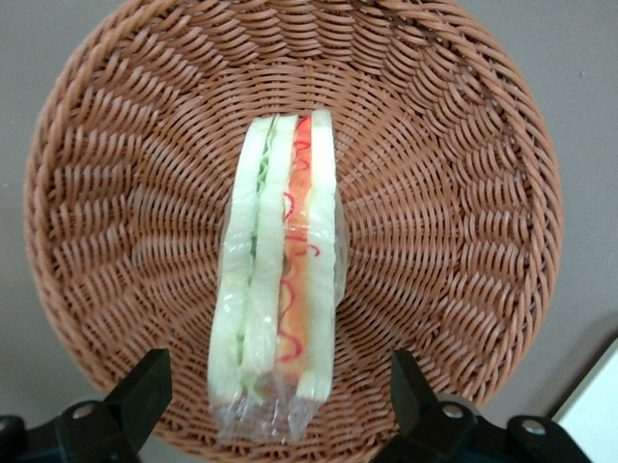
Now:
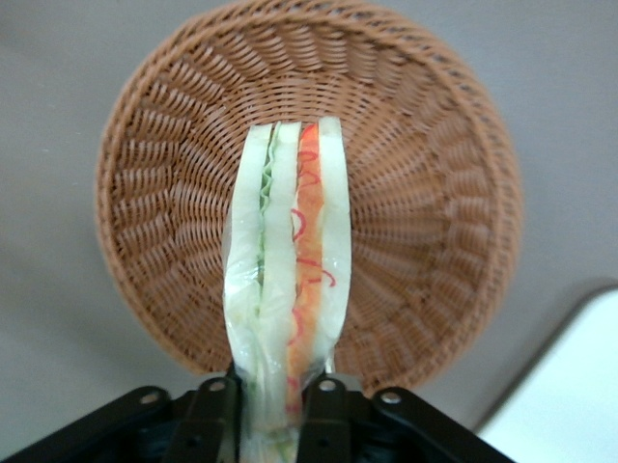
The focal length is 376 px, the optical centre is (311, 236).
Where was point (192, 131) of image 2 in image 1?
[159, 124]
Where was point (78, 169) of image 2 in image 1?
[9, 167]
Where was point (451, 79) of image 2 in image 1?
[482, 63]
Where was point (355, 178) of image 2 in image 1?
[359, 186]
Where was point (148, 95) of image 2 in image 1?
[102, 69]
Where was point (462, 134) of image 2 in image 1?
[488, 134]
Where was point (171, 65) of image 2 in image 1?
[135, 32]
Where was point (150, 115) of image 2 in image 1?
[105, 97]
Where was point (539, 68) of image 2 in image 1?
[563, 69]
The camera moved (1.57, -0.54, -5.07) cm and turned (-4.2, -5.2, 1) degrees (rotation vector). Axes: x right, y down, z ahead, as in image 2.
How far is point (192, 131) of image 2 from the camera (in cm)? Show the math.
Match in image 1: (159, 124)
Lens distortion: small
Corrected for the turn = (159, 124) rotated by (4.2, 5.2, -1) degrees = (192, 100)
Shift in y = 100 - 131 = -31 px
Pixels from centre = 100 - 236 = -136 px
Depth = (focal length · move down - pixels from centre · move ahead) / shift = (376 · (-0.54) - (-136) · (-5.07)) / (-31) = (-203.04 - 689.52) / (-31) = -892.56 / (-31) = 28.8 cm
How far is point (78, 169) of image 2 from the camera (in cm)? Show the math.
Match in image 1: (9, 167)
Lens distortion: small
Corrected for the turn = (9, 167) rotated by (4.2, 5.2, -1) degrees = (56, 148)
Shift in x = 56 - 78 = -22 px
Pixels from centre = 56 - 311 = -255 px
Depth = (focal length · move right - pixels from centre · move ahead) / shift = (376 · 1.57 - (-255) · (-5.07)) / (-22) = (590.32 - 1292.85) / (-22) = -702.53 / (-22) = 31.9 cm
